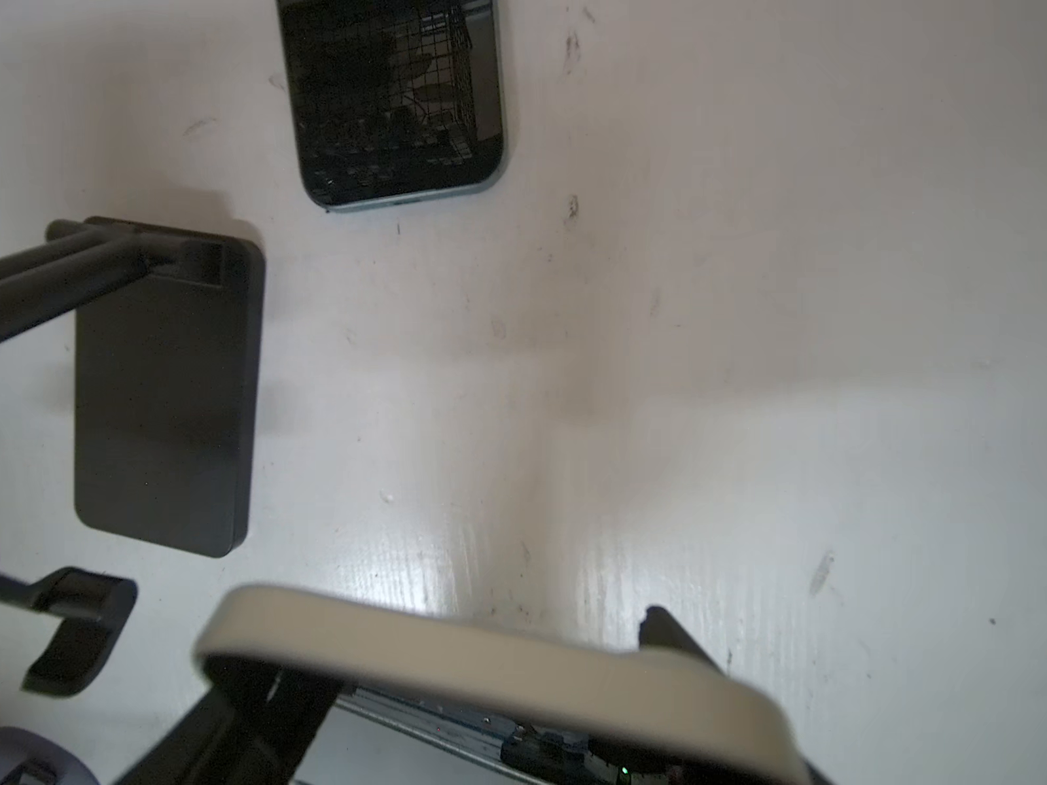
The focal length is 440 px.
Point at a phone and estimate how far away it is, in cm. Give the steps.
Pixel: (394, 67)
Edge pixels: (291, 106), (500, 91)
Span in the image = √((500 - 291)² + (106 - 91)²) = 210 px
True span ≈ 7.0 cm
Depth = focal length × true span / span in the image = 440 × 7.0 / 210 = 14.7 cm
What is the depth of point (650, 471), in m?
0.157
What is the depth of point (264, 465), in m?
0.173
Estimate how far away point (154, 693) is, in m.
0.192
